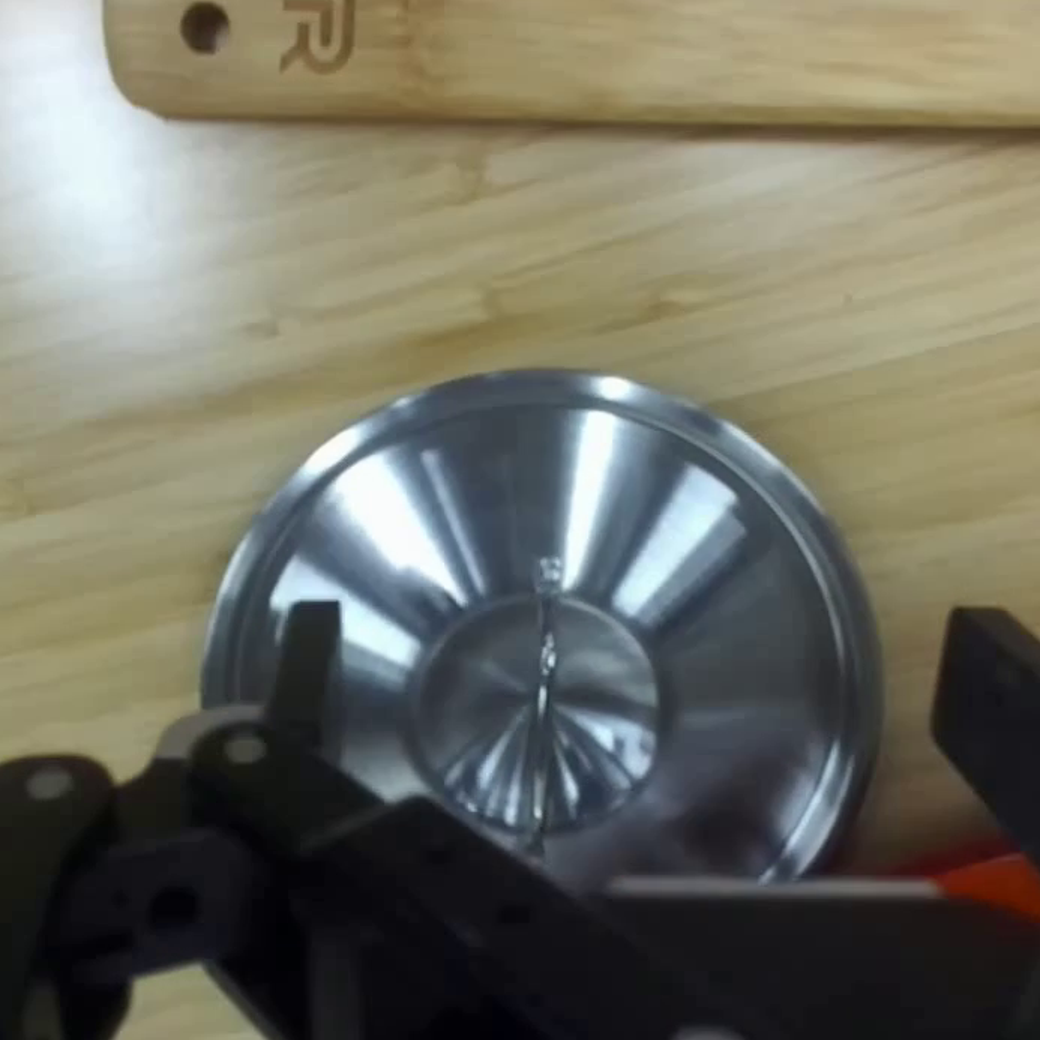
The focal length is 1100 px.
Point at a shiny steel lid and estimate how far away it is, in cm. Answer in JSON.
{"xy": [574, 553], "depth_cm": 19.8}
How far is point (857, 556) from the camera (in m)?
0.21
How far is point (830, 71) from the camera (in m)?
0.17
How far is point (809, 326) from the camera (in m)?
0.20
